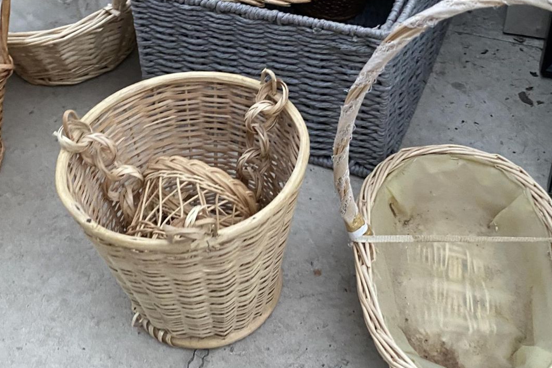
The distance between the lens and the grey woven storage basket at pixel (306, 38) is 49 inches.
